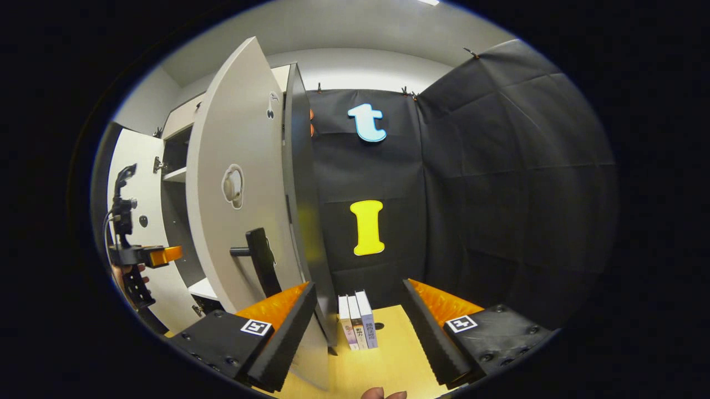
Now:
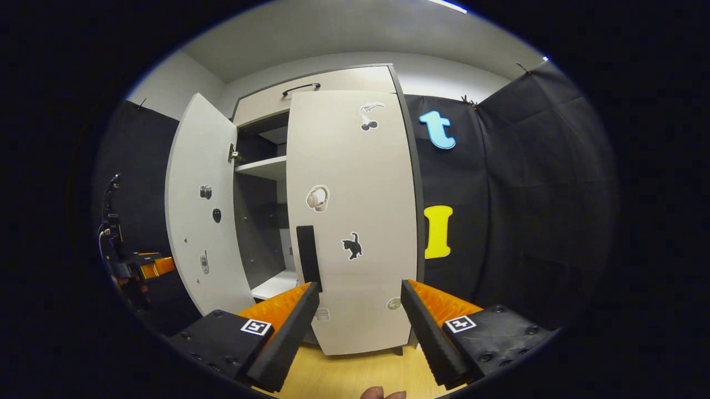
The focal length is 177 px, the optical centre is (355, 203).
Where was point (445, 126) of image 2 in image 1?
[376, 119]
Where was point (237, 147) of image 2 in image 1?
[164, 158]
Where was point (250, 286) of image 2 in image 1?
[186, 285]
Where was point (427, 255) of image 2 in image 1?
[358, 251]
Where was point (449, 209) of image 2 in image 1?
[379, 204]
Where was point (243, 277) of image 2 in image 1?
[179, 277]
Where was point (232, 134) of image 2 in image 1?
[158, 148]
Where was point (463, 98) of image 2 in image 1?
[403, 90]
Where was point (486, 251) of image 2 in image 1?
[427, 245]
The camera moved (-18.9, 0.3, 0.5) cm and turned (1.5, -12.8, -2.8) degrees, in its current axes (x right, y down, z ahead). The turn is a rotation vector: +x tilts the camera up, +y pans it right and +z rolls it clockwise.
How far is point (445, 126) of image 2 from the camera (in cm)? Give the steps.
In image 1: (376, 119)
Lens distortion: too large to triangulate
Depth ~ 89.3 cm
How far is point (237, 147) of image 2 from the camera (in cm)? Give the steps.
In image 1: (164, 158)
Lens distortion: too large to triangulate
Depth ~ 44.7 cm
